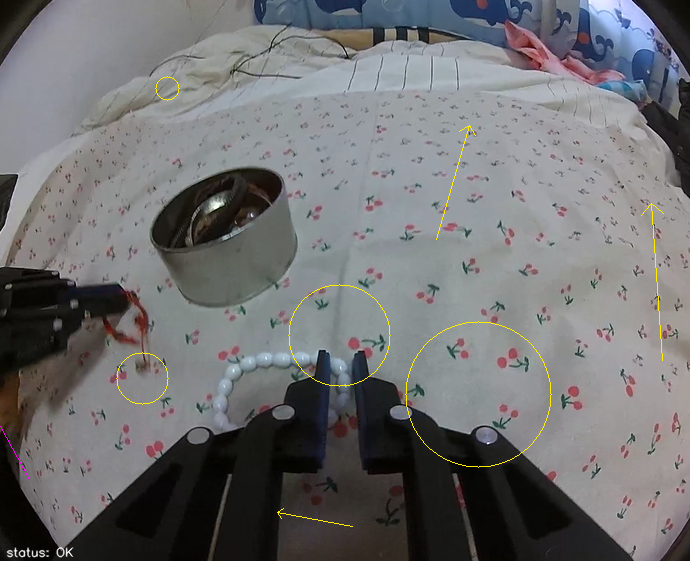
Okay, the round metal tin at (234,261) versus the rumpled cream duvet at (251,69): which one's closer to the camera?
round metal tin
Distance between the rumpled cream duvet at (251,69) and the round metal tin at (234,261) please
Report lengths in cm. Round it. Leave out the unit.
77
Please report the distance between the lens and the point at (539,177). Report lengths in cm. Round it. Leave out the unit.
20
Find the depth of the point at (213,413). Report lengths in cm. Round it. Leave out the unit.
12
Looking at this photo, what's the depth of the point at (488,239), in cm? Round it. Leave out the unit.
16
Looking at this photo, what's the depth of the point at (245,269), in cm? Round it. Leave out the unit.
15
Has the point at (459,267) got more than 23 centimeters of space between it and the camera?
No
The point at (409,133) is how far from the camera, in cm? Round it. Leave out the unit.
28
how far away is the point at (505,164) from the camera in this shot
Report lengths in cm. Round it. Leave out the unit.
21
